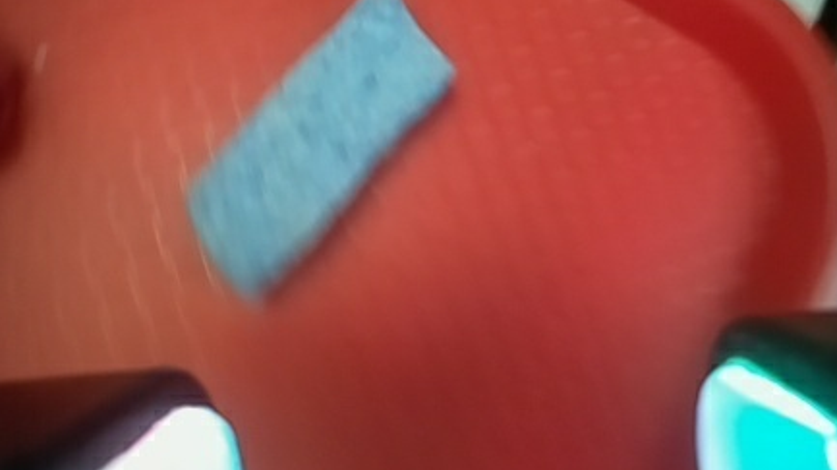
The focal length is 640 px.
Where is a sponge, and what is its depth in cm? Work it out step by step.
Location: (298, 163)
Edge pixels: (213, 262), (416, 26)
Apparent size = √((416 - 213)² + (262 - 26)²) = 311 px
Real size ≈ 6.6 cm
Depth = focal length × real size / apparent size = 640 × 6.6 / 311 = 13.6 cm
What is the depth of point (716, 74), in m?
0.174
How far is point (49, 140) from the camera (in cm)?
14.0
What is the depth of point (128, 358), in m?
0.139
